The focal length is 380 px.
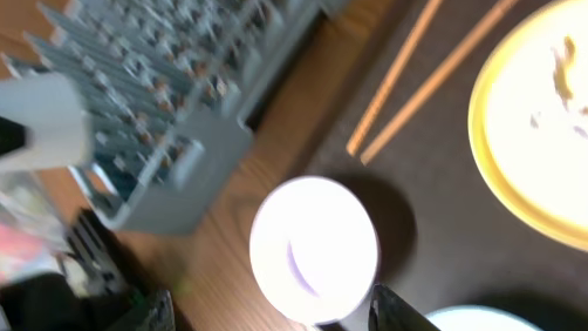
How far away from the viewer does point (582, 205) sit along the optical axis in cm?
27.8

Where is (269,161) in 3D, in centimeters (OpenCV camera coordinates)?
(-2.7, -0.4, 42.2)

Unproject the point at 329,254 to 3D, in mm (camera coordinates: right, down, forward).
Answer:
(33, 84, 360)

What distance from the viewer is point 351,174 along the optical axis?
371 mm

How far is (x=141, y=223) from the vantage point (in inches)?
15.50

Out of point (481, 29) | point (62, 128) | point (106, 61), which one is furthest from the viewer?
point (106, 61)

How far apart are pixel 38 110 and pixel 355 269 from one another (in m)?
0.284

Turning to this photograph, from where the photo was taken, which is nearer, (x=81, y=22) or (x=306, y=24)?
(x=306, y=24)

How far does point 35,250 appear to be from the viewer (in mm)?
823

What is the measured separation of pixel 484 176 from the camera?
298 mm

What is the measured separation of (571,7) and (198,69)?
1.253 ft

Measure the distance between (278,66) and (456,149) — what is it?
0.191m

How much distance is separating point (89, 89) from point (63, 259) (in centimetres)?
26.7

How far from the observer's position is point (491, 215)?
307 millimetres

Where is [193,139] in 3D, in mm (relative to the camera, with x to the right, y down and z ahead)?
(-101, -27, 377)

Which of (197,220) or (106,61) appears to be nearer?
(197,220)

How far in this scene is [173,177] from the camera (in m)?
0.396

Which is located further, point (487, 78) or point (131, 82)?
point (131, 82)

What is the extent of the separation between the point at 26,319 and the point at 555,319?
447 mm

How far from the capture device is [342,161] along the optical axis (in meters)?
0.379

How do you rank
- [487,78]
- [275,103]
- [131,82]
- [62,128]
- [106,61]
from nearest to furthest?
[62,128]
[487,78]
[275,103]
[131,82]
[106,61]

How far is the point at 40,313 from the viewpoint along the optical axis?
13.85 inches

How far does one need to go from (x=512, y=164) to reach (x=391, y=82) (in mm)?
126
